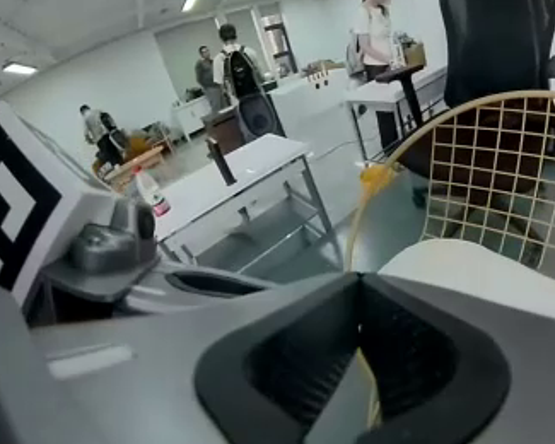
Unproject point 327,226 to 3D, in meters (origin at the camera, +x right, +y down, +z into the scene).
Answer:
(0.245, 0.026, 1.316)

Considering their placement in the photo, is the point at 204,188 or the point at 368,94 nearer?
the point at 204,188

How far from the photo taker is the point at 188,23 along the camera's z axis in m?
4.524

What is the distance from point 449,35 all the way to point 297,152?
0.835 m

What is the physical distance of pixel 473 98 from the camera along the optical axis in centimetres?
74.0

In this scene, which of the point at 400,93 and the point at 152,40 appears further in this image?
the point at 152,40

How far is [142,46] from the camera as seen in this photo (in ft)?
14.507

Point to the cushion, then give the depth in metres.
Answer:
(502, 287), 0.323 metres

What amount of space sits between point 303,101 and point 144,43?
3.659 m

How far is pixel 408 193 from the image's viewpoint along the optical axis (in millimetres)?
1249

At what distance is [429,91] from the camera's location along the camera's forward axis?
4.257ft

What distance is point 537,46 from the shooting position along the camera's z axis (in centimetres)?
43.4

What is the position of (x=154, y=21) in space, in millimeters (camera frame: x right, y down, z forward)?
(-2758, -3690, 4218)

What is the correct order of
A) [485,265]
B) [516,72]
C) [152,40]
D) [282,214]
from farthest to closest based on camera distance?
[152,40] > [282,214] > [516,72] > [485,265]

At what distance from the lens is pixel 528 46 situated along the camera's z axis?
1.508 feet

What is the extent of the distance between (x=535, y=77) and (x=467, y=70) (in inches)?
11.17

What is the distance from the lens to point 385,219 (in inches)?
47.26

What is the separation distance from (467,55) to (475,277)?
909 mm
